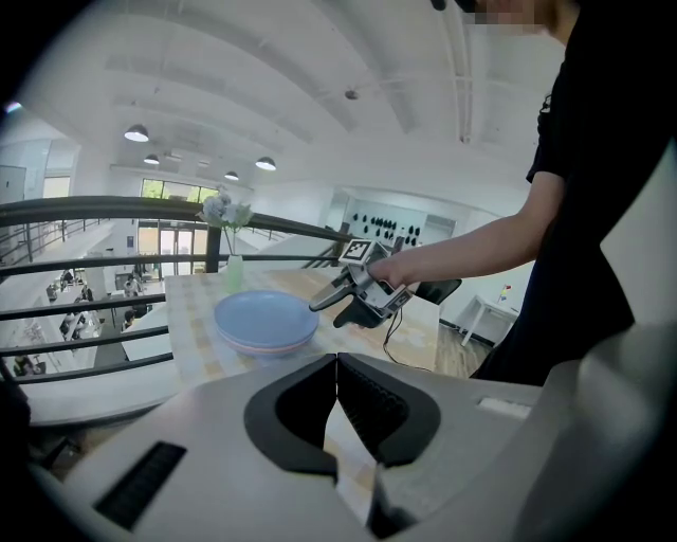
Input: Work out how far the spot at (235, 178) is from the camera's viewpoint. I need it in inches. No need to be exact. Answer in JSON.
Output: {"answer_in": 186}
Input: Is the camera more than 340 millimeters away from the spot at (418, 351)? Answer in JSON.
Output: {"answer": true}
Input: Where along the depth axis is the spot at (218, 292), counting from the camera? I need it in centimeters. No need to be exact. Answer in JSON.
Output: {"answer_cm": 46}
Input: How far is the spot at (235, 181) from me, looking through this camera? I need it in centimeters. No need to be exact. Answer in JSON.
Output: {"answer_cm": 495}
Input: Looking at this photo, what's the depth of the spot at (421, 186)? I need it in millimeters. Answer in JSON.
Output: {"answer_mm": 2652}
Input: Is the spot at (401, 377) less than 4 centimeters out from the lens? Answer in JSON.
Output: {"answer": false}
